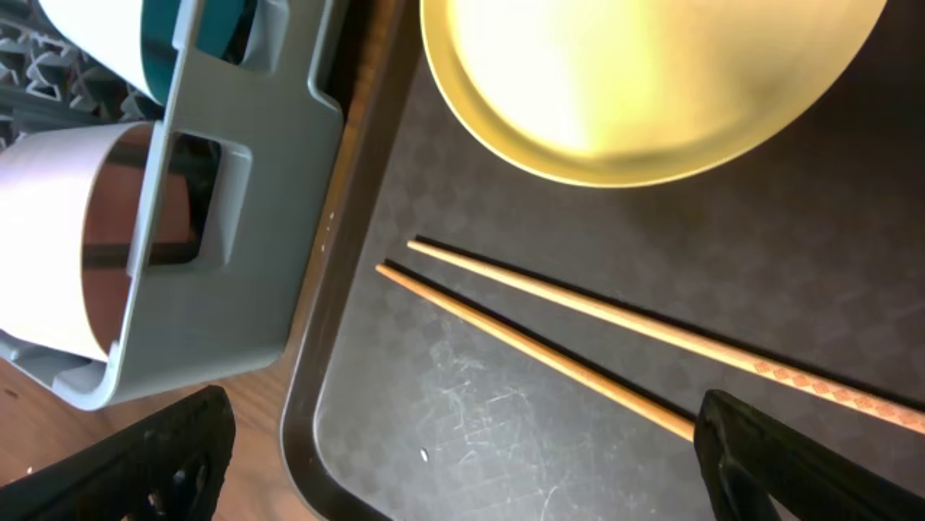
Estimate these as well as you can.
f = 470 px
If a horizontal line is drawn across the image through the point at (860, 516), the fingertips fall above it.
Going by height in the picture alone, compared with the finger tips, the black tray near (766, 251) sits higher.
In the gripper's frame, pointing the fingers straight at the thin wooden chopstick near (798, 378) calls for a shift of 14 centimeters right and 5 centimeters down.
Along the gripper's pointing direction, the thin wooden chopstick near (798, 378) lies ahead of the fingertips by 8 centimeters.
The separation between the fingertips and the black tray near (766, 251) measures 17 centimeters.
